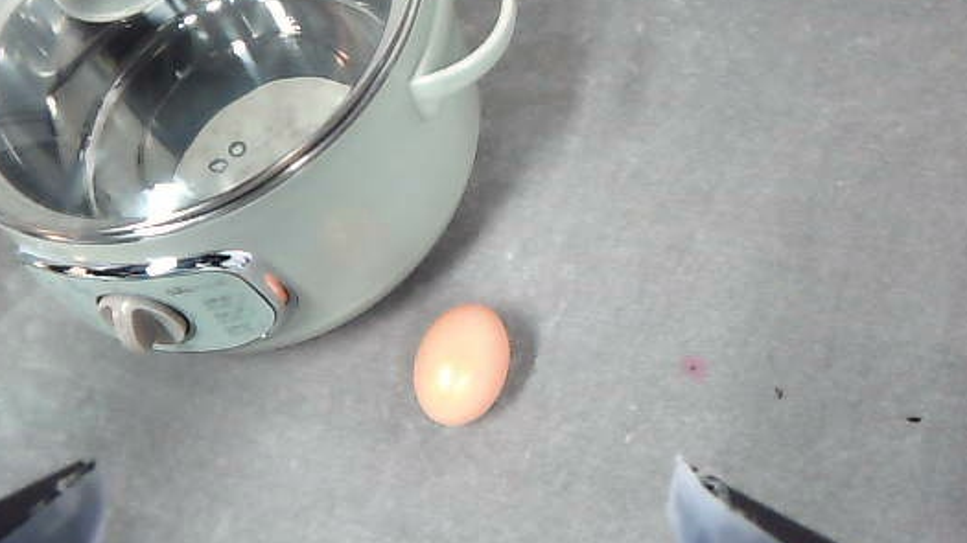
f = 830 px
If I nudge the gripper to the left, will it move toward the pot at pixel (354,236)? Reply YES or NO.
YES
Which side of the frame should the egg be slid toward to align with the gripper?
left
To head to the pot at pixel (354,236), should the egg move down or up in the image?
up
